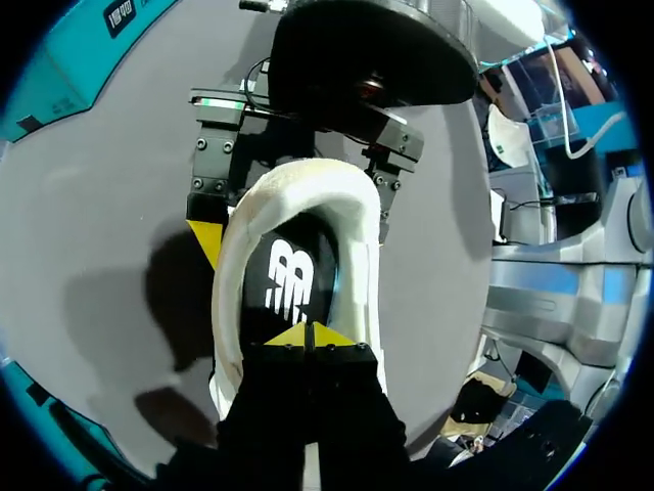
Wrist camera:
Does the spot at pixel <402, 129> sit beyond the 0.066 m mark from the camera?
Yep

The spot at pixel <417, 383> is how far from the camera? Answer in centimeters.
Approximately 24.0 cm

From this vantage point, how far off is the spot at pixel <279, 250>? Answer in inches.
Approximately 5.2 in

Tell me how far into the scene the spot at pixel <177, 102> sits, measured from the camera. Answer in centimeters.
Approximately 13.8 cm

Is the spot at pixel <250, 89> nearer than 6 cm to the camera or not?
Nope

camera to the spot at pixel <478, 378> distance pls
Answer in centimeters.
Approximately 103.8 cm

